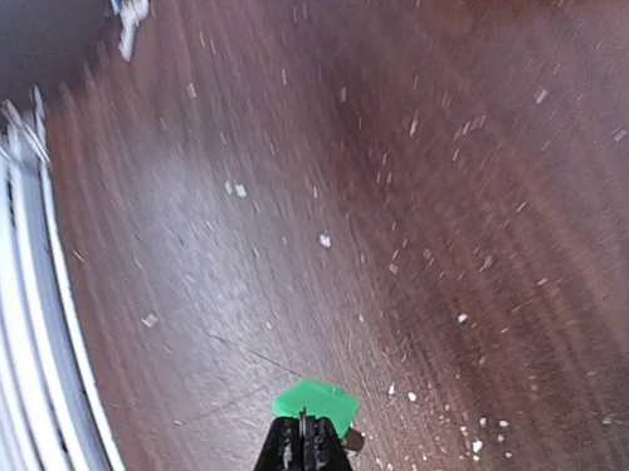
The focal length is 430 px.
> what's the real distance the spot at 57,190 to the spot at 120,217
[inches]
2.4 inches
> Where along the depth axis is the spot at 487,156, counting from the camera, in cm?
18.9 centimetres
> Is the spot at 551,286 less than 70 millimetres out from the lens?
No
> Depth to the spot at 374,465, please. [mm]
179 millimetres
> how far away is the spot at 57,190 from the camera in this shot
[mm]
239 millimetres
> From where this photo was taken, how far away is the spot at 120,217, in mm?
225 millimetres
